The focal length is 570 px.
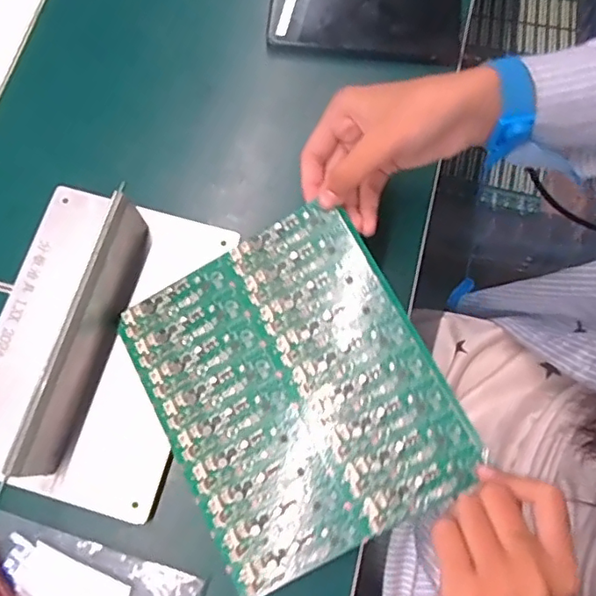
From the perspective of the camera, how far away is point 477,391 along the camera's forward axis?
20.22 inches

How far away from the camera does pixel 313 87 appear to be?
0.45 metres

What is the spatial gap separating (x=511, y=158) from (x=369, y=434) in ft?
0.64

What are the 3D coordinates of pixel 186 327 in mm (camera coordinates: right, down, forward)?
(-73, 20, 376)

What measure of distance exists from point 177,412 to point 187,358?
0.04 m

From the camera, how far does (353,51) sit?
45.0 cm

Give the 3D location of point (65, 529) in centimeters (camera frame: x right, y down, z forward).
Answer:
(-14.5, 14.5, 35.8)

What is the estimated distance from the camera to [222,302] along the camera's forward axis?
1.227ft

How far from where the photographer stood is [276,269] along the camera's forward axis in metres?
0.37

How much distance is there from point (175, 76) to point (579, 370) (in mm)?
382

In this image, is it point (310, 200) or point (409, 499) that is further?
point (310, 200)

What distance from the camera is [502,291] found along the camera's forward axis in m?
0.55

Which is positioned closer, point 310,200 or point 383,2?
point 310,200

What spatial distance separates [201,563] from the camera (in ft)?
1.16

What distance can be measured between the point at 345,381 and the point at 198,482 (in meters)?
0.11

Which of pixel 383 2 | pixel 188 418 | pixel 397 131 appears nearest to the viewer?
pixel 397 131

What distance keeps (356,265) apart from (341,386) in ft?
0.25

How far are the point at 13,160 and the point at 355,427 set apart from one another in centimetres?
33.4

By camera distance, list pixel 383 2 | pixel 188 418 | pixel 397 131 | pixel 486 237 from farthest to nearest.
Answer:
1. pixel 486 237
2. pixel 383 2
3. pixel 188 418
4. pixel 397 131

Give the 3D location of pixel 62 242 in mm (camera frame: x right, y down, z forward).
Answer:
(-167, -39, 403)

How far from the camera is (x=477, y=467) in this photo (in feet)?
1.09

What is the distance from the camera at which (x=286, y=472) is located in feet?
1.16

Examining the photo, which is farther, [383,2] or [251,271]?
[383,2]
